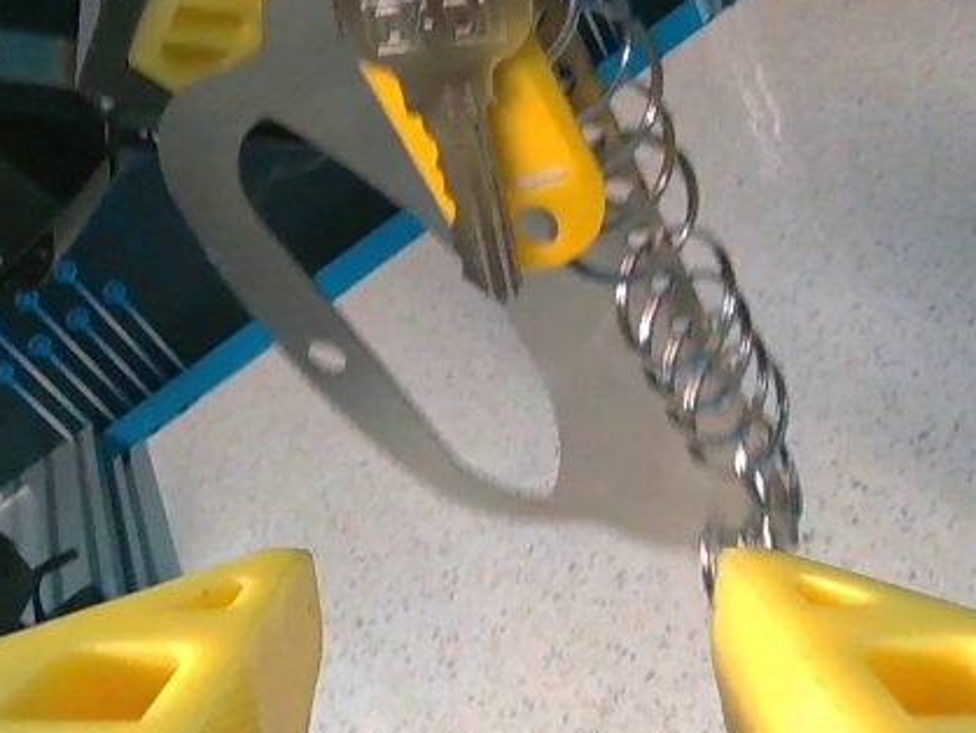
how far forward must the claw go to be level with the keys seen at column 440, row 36 Close to 5.9 cm.
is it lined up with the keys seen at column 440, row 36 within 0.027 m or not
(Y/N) N.
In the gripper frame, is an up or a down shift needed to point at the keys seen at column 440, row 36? You'd move up.
